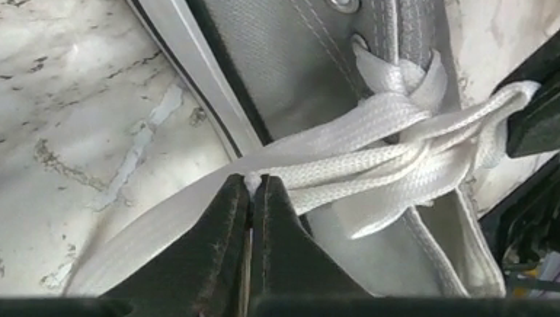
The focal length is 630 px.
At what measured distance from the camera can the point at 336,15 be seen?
0.15m

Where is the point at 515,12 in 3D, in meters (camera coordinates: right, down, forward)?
(0.131, -0.081, 0.342)

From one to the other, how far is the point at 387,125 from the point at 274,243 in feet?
0.20

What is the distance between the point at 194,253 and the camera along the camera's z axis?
0.315ft

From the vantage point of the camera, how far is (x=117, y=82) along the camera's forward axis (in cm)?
16.3

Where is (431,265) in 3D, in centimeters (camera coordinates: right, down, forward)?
(5.3, 3.7, 22.3)

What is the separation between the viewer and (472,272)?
0.23 m

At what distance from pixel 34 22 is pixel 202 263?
8.0cm

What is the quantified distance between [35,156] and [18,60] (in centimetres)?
2.5

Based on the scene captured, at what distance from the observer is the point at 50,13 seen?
0.14 m

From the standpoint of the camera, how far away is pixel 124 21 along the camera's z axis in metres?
0.16

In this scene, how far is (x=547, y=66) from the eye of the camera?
14.7cm

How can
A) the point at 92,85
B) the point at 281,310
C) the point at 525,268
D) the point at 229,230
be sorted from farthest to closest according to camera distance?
the point at 525,268
the point at 92,85
the point at 229,230
the point at 281,310

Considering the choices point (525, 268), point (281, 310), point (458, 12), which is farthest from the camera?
point (525, 268)

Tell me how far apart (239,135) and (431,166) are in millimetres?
56

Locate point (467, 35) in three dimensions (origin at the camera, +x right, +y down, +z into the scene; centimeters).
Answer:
(9.3, -6.1, 30.6)

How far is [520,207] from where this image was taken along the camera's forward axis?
0.47m

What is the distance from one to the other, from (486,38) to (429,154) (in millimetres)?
200

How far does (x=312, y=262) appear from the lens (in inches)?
3.64

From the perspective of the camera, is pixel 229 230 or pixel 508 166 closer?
pixel 229 230

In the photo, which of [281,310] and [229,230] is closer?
[281,310]

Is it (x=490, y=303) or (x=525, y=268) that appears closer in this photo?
(x=490, y=303)
